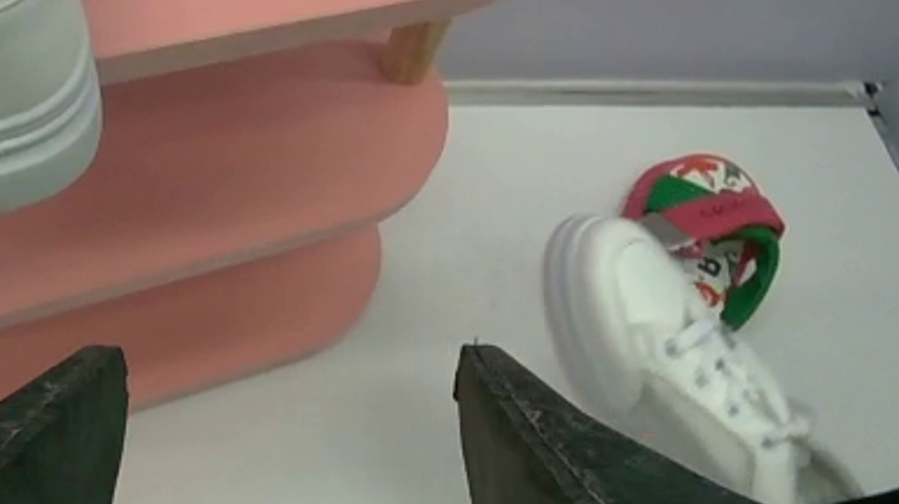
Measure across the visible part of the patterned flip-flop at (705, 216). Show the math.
Actual span ≈ 14.0 cm
Opposite edges: (656, 164), (770, 284)
Span in pixels = sqrt((770 - 656)^2 + (284 - 164)^2) = 166 px
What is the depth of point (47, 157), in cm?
25.1
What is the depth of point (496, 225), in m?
0.744
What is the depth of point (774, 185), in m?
0.827
